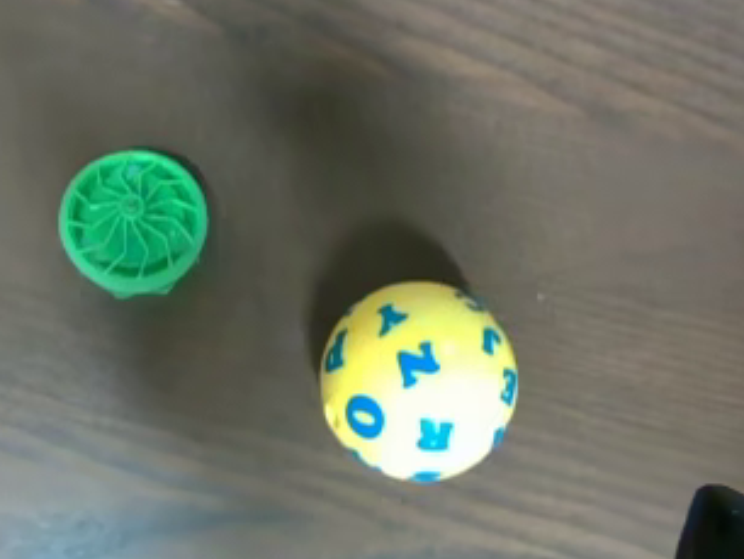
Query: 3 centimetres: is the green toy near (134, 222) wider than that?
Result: yep
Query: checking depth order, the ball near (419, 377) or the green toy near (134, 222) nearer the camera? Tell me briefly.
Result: The ball is closer to the camera.
